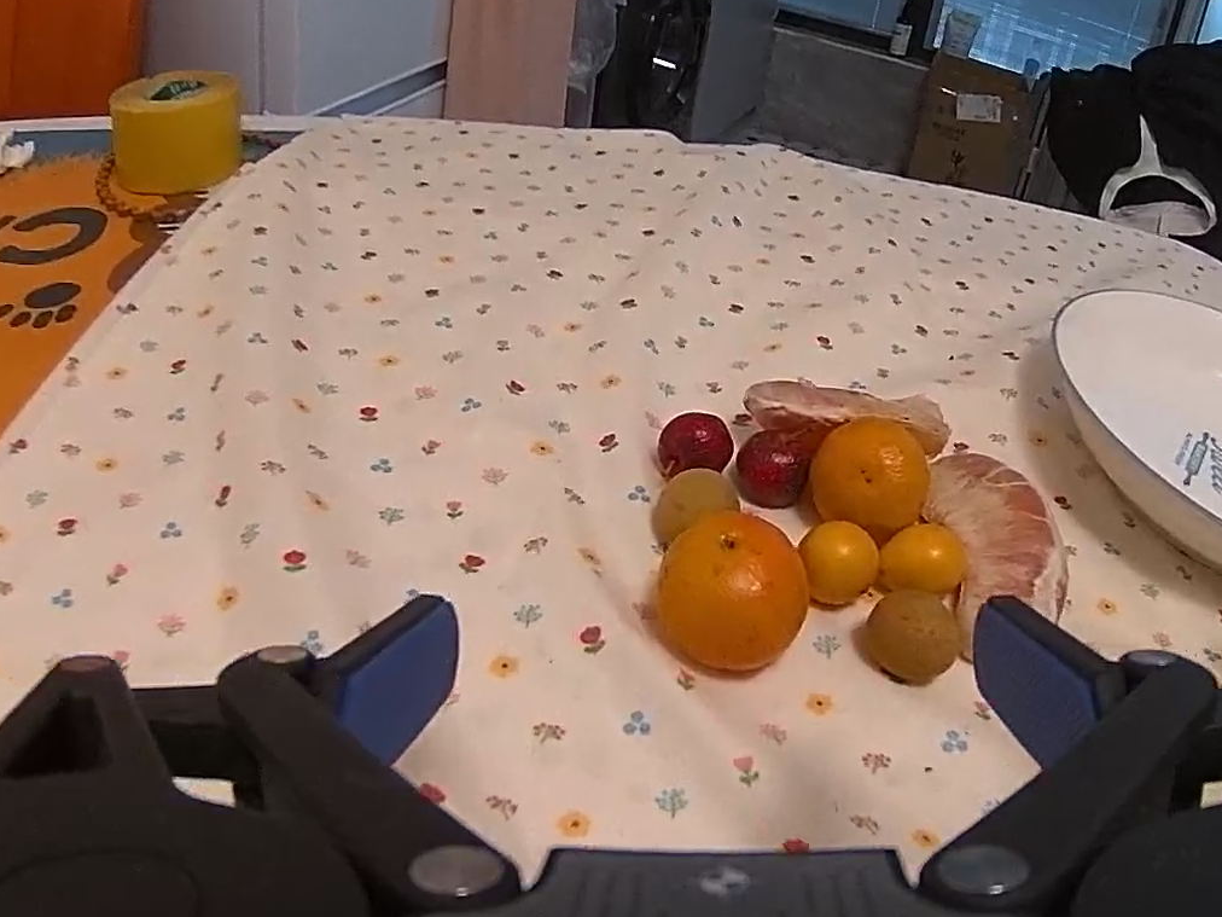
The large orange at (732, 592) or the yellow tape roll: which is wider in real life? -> yellow tape roll
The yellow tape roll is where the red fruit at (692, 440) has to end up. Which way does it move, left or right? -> left
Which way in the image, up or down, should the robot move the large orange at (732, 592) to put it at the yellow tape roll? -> up
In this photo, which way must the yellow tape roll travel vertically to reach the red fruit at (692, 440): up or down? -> down
